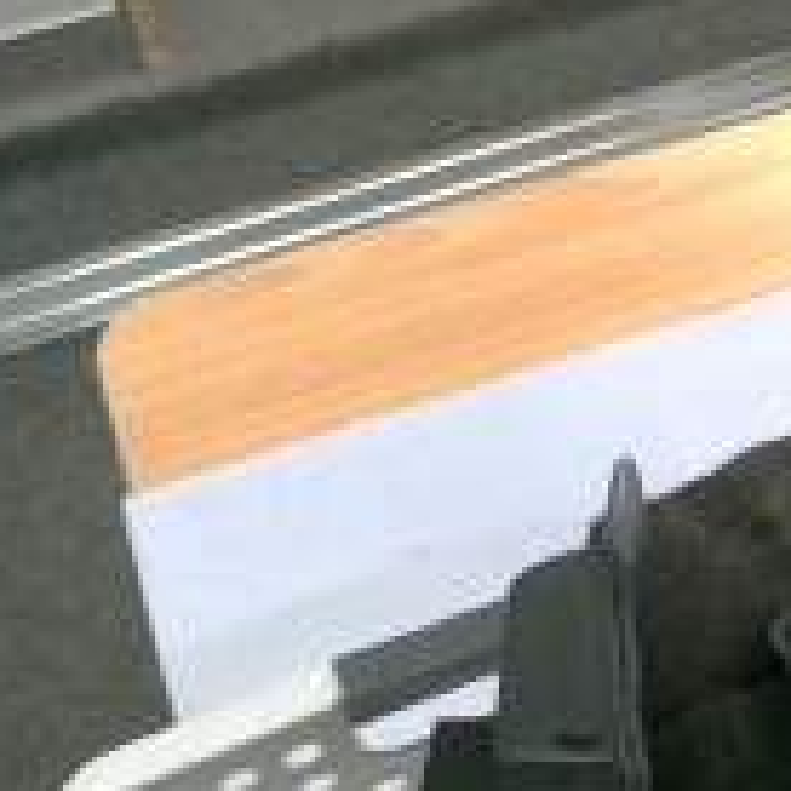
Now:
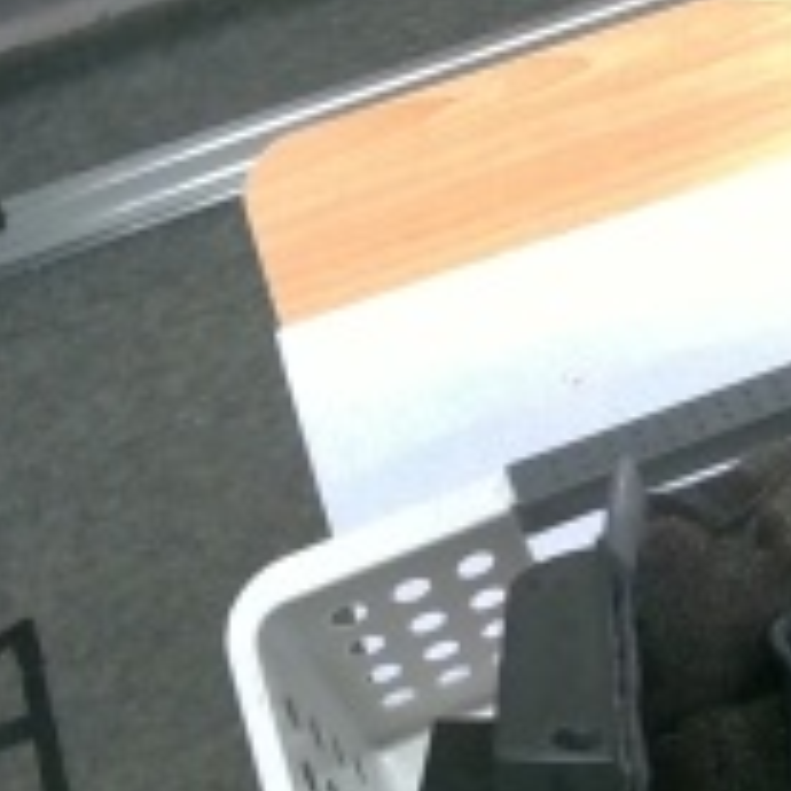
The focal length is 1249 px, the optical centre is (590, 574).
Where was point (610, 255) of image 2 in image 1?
[456, 427]
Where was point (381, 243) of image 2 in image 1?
[234, 408]
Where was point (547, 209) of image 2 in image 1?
[399, 377]
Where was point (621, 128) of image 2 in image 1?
[473, 301]
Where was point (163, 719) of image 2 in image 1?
out of view
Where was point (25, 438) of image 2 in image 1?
out of view
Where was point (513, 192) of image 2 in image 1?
[365, 360]
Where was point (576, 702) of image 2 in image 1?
on the gripper
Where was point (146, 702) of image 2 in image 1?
out of view
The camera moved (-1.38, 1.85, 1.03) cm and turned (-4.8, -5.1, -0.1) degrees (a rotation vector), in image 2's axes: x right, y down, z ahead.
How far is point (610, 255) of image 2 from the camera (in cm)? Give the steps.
Match in image 1: (456, 427)
Lens distortion: small
Without the rotation = (456, 427) rotated by (4.8, 5.1, 0.1) degrees = (567, 321)
Disparity in y = 321 - 255 = 66 px
Pixels from centre = 321 - 574 = -253 px
Depth = (focal length * move down - pixels from centre * move ahead) / disparity = (1249 * 1.85 - (-253) * 1.03) / 66 = (2310.65 - (-260.59)) / 66 = 2571.24 / 66 = 39.0 cm
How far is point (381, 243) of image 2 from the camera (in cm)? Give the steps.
Match in image 1: (234, 408)
Lens distortion: small
Without the rotation = (234, 408) rotated by (4.8, 5.1, 0.1) degrees = (348, 304)
Disparity in y = 304 - 243 = 61 px
Pixels from centre = 304 - 574 = -270 px
Depth = (focal length * move down - pixels from centre * move ahead) / disparity = (1249 * 1.85 - (-270) * 1.03) / 61 = (2310.65 - (-278.1)) / 61 = 2588.75 / 61 = 42.4 cm
